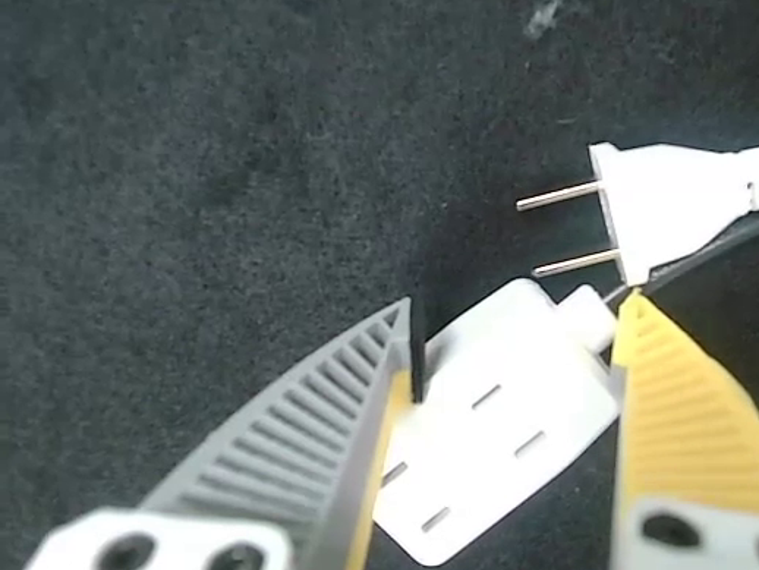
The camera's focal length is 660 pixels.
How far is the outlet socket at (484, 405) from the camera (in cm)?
11.8
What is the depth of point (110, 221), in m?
0.130
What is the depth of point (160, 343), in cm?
13.7
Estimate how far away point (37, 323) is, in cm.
13.7
